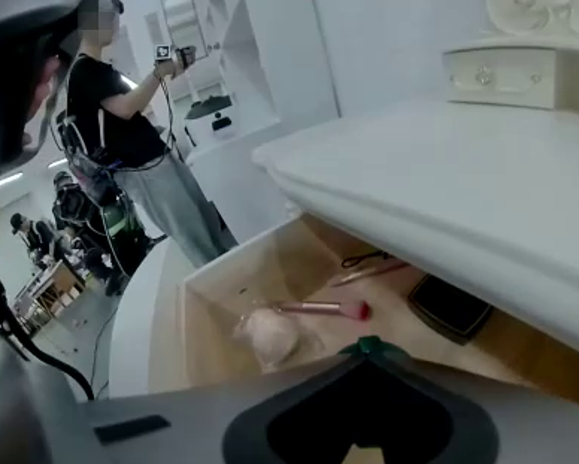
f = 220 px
Which one is farther, camera-wise: the pink brush or pixel column 197, row 140?

Pixel column 197, row 140.

Camera-to-beige puff range? (in cm)

18.8 cm.

Point to a dark compact.

column 449, row 306

